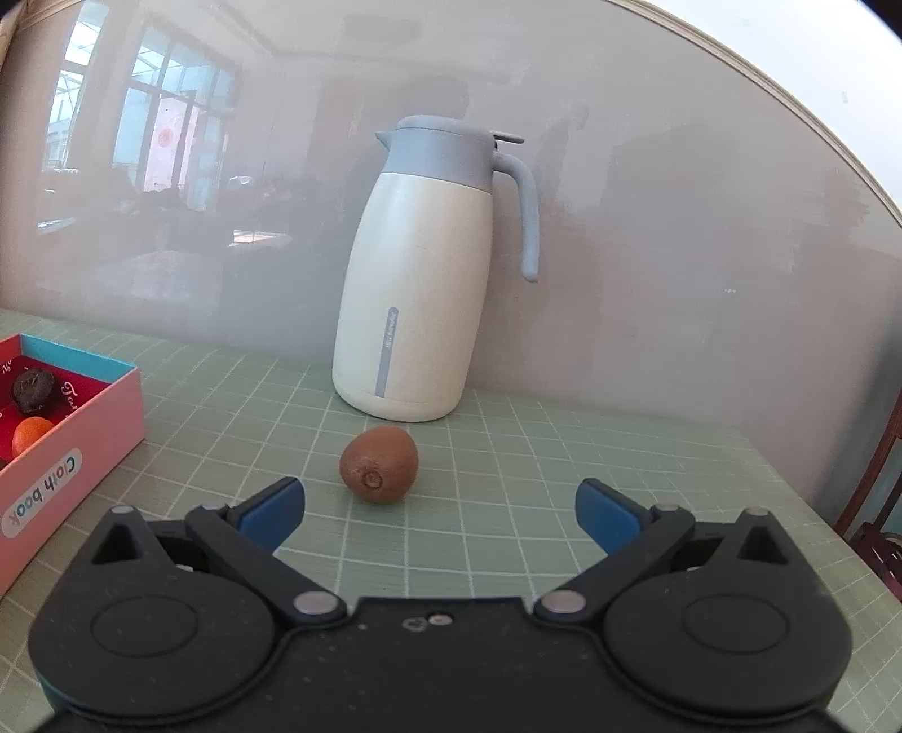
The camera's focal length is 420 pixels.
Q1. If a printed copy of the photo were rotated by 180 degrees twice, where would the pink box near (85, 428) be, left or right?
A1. Left

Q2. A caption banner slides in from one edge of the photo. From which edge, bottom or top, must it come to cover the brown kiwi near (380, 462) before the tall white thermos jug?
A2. Bottom

